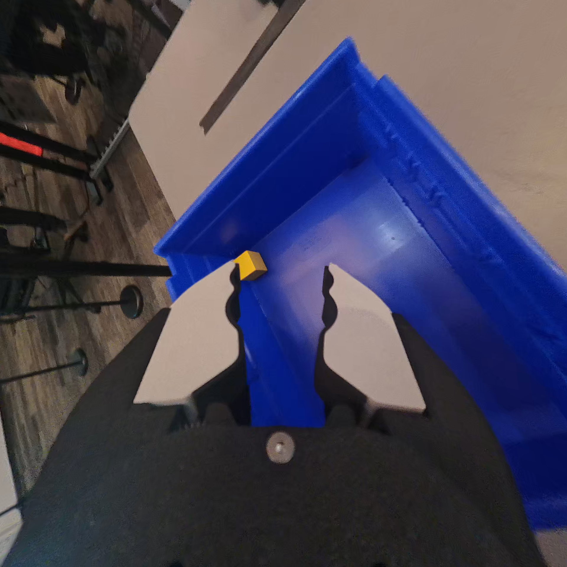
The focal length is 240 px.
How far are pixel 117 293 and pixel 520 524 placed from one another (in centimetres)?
217.9

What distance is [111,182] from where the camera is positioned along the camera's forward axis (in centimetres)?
181.5

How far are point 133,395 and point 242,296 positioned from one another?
21.2 centimetres

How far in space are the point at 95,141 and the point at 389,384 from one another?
2.696m

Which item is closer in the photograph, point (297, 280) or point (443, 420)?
point (443, 420)

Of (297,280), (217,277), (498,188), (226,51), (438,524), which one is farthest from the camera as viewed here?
(226,51)

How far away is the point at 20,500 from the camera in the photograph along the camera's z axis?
272.3 centimetres

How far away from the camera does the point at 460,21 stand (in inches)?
7.57

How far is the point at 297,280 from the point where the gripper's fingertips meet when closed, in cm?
11.9

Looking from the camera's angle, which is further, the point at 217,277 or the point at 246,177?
the point at 246,177

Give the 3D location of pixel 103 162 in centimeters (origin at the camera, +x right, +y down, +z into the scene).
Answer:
(-135.2, -91.0, 179.0)

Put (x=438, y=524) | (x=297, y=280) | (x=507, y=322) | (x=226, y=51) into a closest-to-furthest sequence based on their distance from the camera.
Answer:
(x=438, y=524) → (x=507, y=322) → (x=297, y=280) → (x=226, y=51)

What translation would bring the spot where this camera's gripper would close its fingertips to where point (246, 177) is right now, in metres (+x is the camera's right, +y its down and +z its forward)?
(-0.029, -0.075, 0.047)

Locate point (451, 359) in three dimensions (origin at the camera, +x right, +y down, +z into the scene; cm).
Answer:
(13.8, 6.2, 19.5)

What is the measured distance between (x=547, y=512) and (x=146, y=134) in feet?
1.928

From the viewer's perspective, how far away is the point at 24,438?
2.794m

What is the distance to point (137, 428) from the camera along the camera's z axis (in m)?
0.056

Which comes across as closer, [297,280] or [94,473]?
[94,473]

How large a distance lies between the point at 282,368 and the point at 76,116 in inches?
117.87

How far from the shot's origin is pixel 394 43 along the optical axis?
215 mm

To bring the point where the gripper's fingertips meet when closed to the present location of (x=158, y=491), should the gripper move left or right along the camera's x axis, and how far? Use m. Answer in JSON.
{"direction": "left", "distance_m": 0.022}

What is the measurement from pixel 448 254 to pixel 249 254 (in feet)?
0.602

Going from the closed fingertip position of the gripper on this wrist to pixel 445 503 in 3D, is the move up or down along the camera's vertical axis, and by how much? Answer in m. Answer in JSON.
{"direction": "down", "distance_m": 0.049}

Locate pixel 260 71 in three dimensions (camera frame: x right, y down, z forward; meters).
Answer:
(-0.028, -0.254, 0.284)

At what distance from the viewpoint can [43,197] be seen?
7.986 ft

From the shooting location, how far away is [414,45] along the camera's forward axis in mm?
208

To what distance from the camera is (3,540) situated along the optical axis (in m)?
2.483
